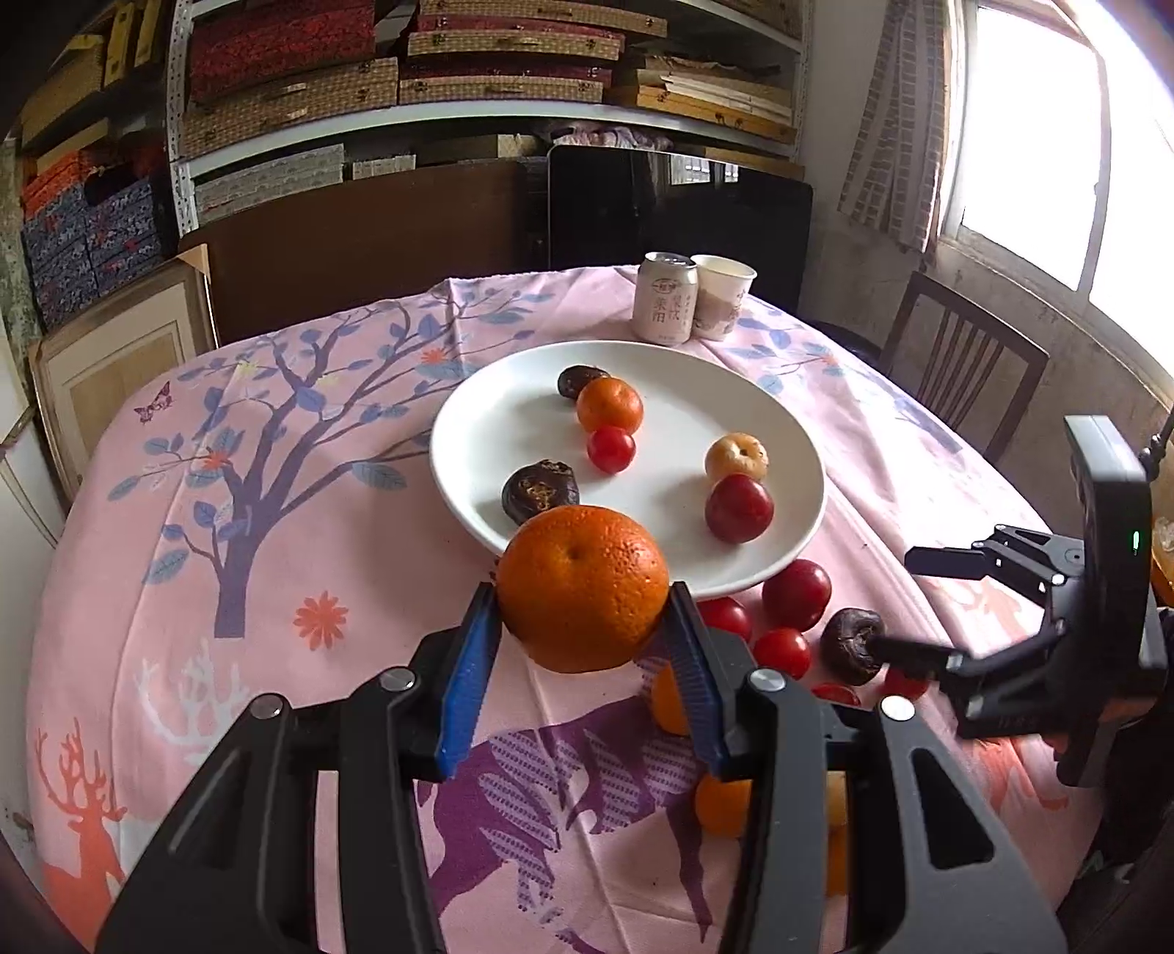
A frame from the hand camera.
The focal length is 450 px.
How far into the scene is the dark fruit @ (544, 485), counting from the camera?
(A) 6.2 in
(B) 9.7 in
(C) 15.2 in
(B)
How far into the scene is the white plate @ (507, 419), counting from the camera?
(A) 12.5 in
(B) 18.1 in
(A)
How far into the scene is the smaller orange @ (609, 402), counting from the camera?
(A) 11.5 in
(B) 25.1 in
(A)
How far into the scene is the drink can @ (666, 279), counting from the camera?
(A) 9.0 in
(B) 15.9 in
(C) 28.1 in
(B)
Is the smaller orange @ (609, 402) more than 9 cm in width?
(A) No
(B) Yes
(A)
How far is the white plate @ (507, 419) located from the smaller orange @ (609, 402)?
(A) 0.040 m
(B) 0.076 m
(B)
